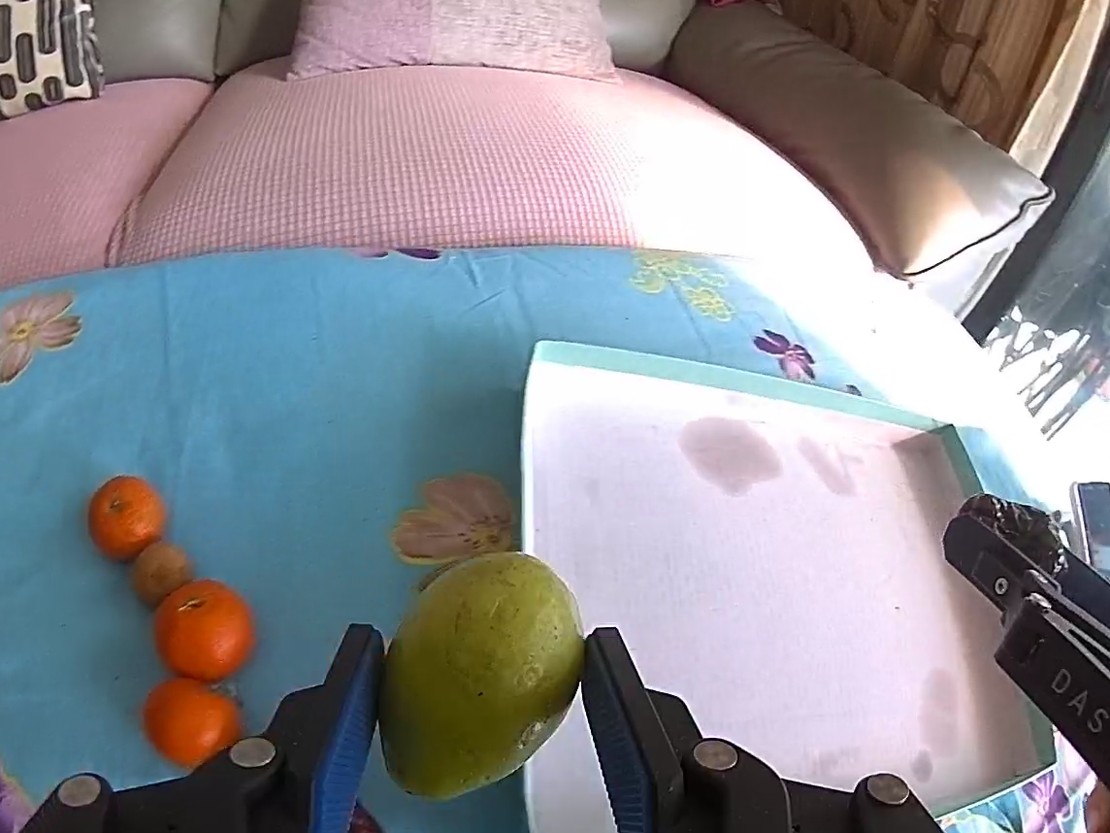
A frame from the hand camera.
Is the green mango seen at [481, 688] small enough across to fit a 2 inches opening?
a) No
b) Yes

b

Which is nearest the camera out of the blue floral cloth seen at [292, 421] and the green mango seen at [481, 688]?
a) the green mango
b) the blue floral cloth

a

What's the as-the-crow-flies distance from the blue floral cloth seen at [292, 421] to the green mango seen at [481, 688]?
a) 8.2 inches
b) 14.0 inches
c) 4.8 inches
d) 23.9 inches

a

